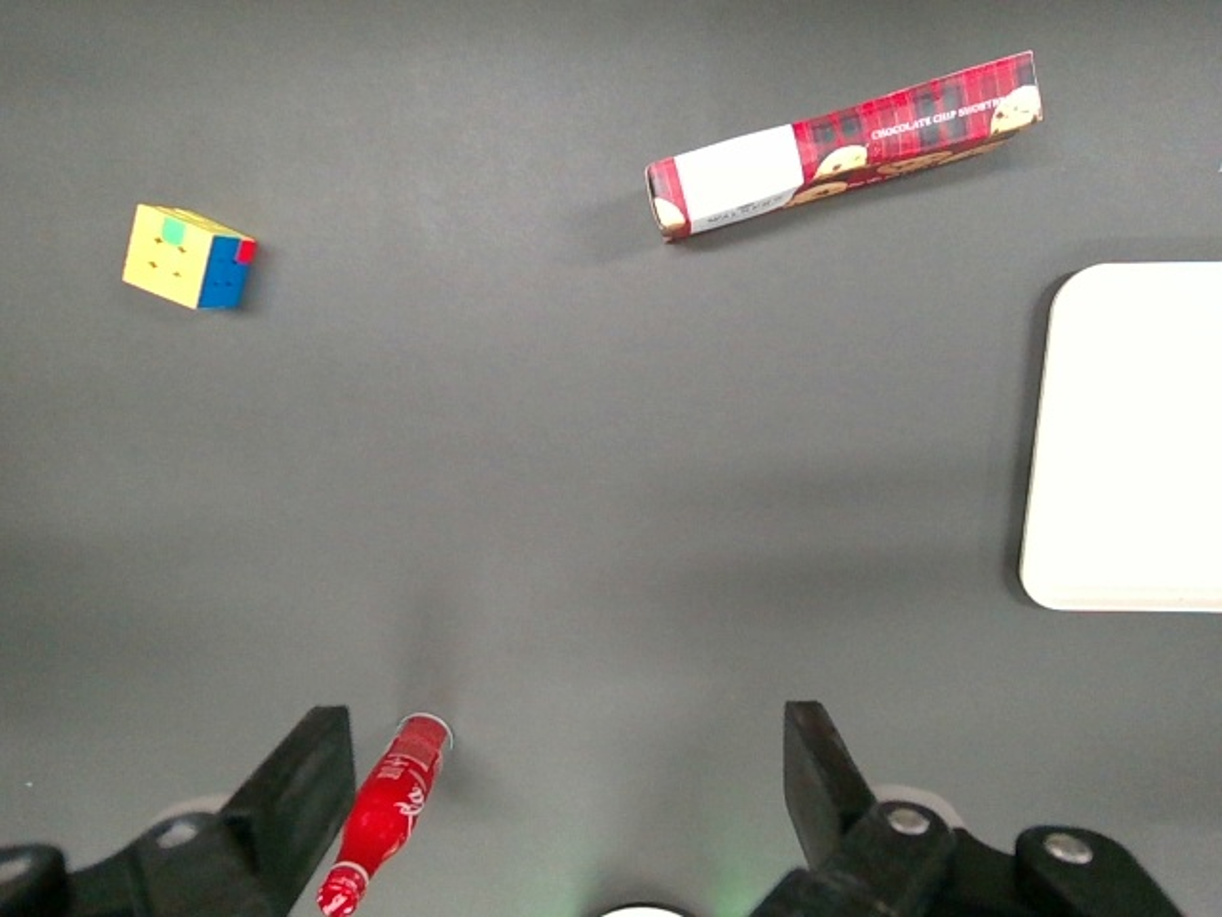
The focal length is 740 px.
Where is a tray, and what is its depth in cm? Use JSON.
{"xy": [1131, 440], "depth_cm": 56.3}
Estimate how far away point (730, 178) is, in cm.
46.7
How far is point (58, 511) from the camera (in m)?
0.604
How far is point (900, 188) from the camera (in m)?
0.533
